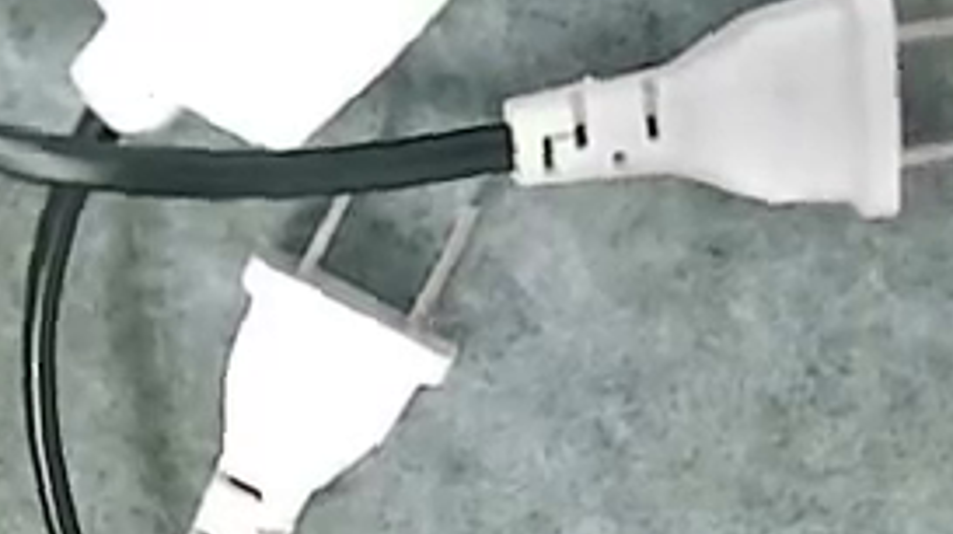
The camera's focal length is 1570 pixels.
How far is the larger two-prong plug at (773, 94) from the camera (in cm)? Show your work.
Actual span: about 2.0 cm
Opposite edges: (763, 200), (783, 2)
Span in the image = sqrt((783 - 763)^2 + (200 - 2)^2) = 199 px
Distance from the camera = focal length * actual span / span in the image = 1570 * 2.0 / 199 = 15.8 cm
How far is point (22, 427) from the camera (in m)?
0.18
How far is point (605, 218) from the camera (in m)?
0.17
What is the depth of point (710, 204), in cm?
17.3
